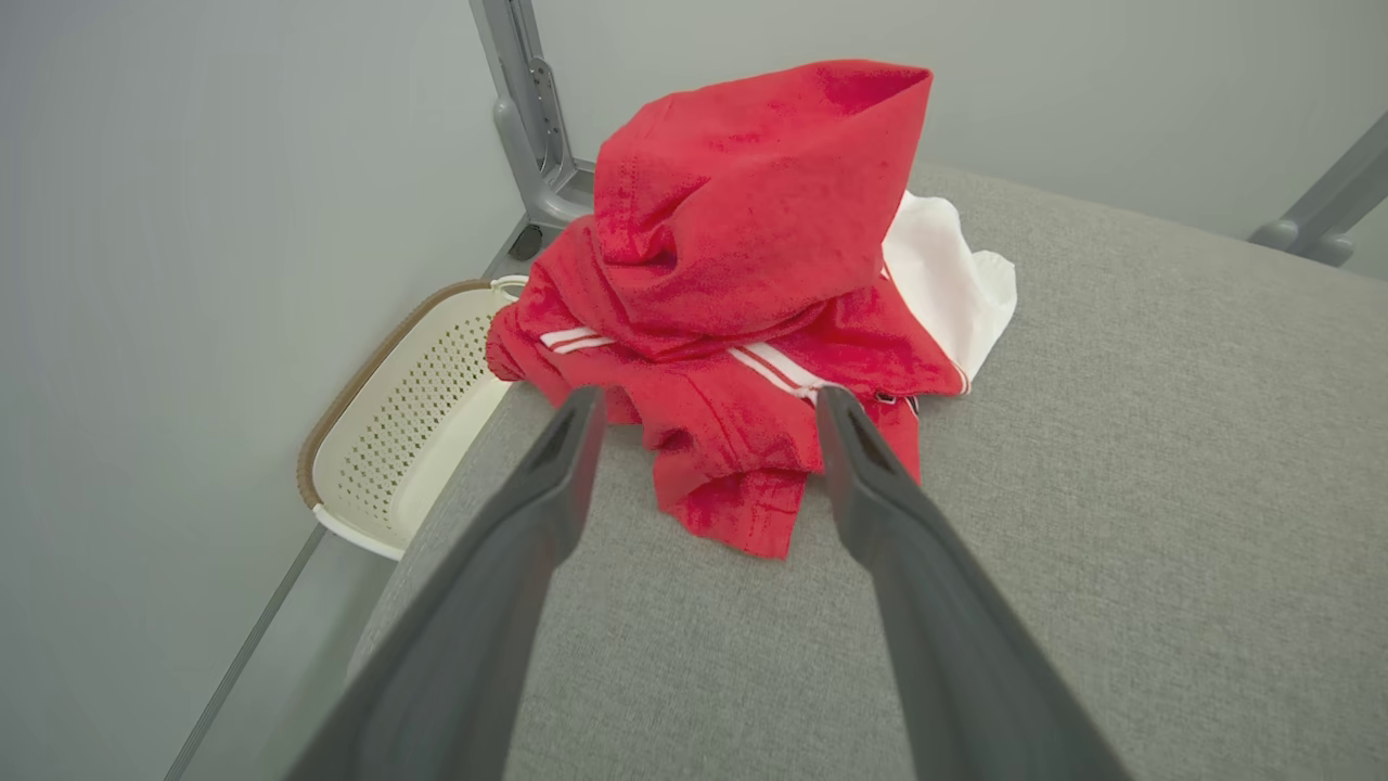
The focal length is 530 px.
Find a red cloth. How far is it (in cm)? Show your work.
Pixel: (710, 302)
Opposite edges: (654, 477), (910, 68)
Span in pixels = √((910 − 654)² + (477 − 68)²) = 483 px
Physical span ≈ 20.4 cm
Distance = focal length × physical span ÷ span in pixels = 530 × 20.4 ÷ 483 = 22.4 cm
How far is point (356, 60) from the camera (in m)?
0.471
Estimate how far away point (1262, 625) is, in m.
0.211
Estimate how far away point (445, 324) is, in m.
0.610
